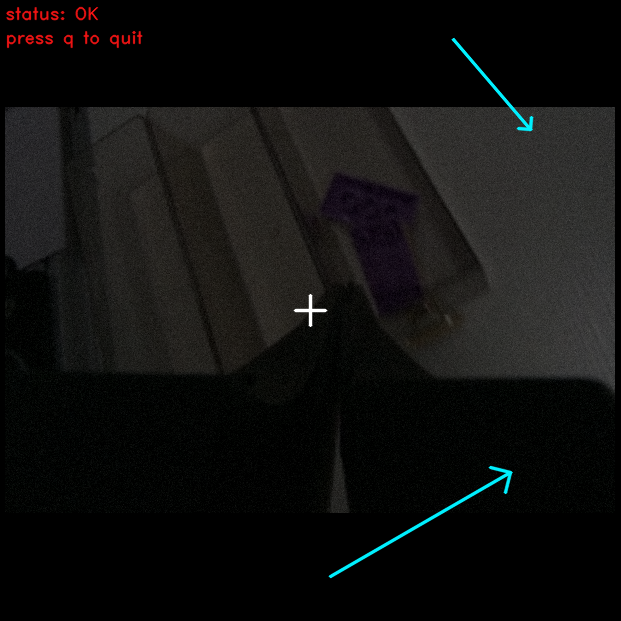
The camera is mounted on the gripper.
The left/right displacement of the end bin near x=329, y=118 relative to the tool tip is 2.4 centimetres left.
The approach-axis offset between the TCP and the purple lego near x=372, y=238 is 9.8 centimetres.
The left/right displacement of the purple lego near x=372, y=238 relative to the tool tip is 0.9 centimetres right.
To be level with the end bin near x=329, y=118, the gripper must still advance 22.7 centimetres.
